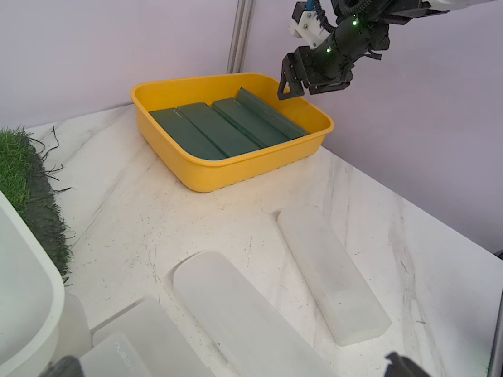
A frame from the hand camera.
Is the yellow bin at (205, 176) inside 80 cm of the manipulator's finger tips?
Yes.
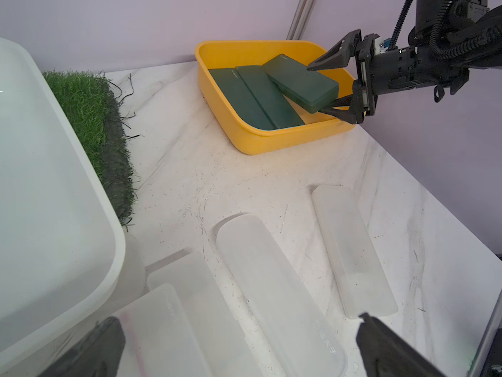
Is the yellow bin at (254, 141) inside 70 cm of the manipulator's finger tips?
Yes.
